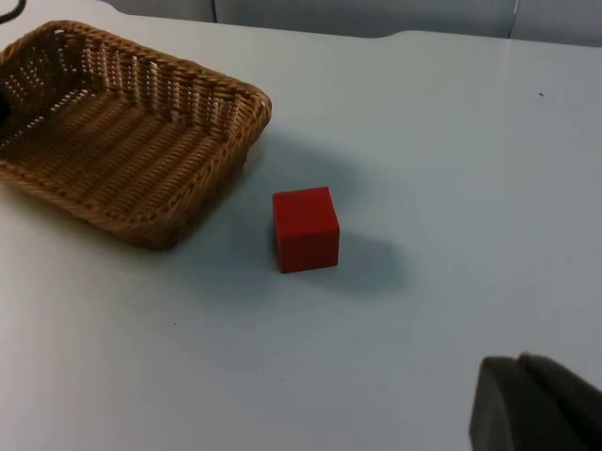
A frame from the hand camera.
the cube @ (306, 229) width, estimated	5.1 cm
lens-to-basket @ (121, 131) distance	61.7 cm
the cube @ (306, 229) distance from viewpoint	45.9 cm
